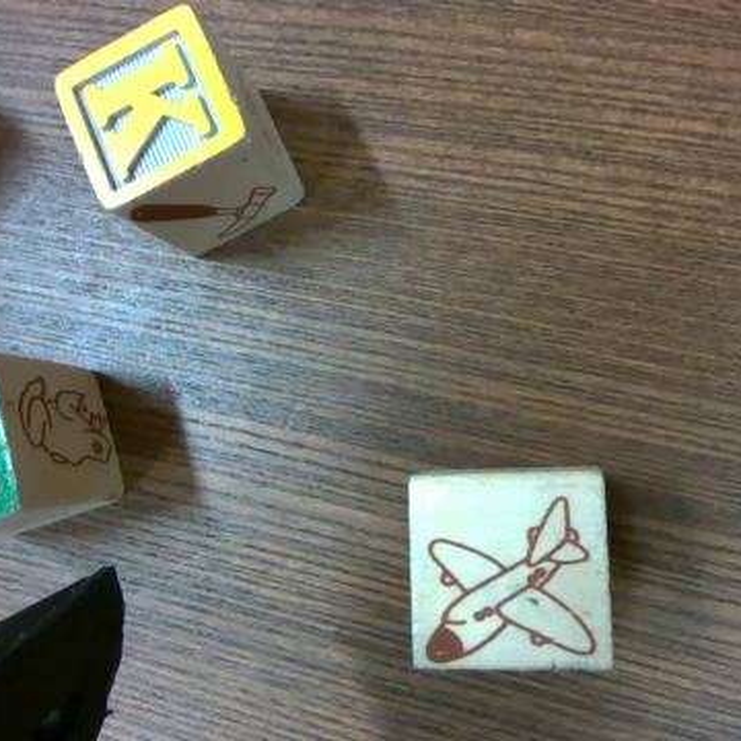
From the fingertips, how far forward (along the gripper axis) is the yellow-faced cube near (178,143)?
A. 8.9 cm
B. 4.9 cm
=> B
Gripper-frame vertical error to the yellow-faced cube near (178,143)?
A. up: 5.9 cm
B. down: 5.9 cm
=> A
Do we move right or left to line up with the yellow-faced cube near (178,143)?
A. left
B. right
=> A
